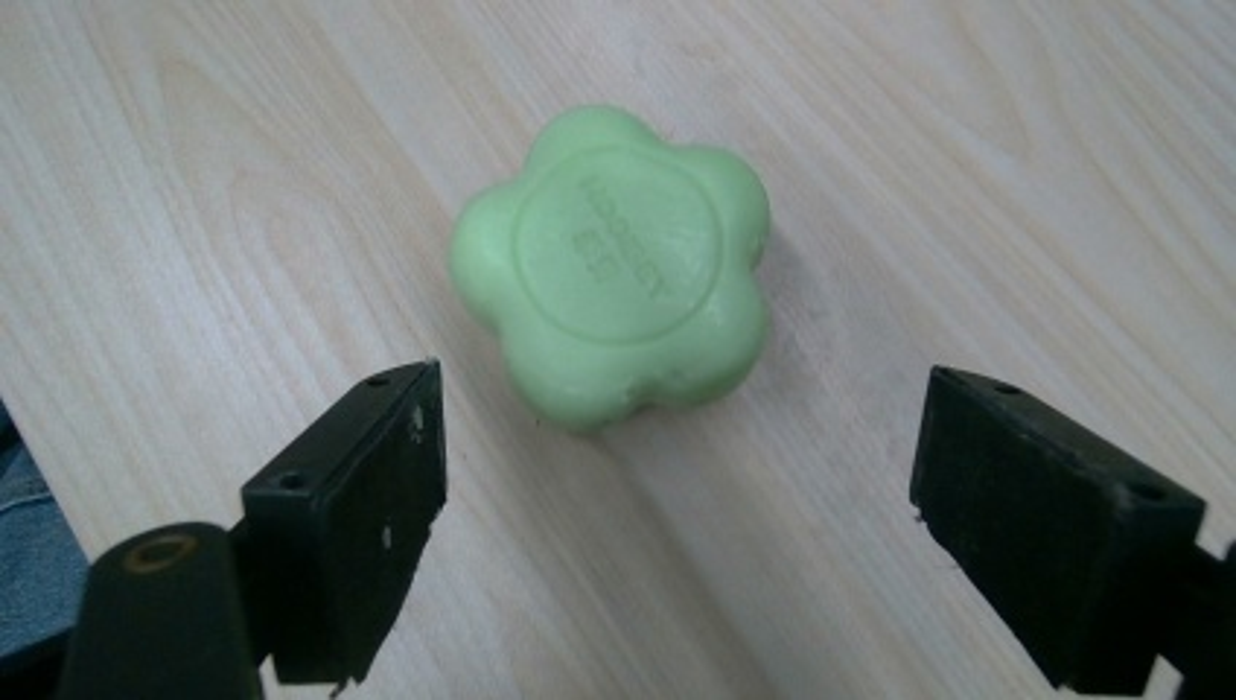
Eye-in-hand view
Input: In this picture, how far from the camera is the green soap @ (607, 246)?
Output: 11.8 centimeters
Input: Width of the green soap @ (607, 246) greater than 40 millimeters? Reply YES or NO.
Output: YES
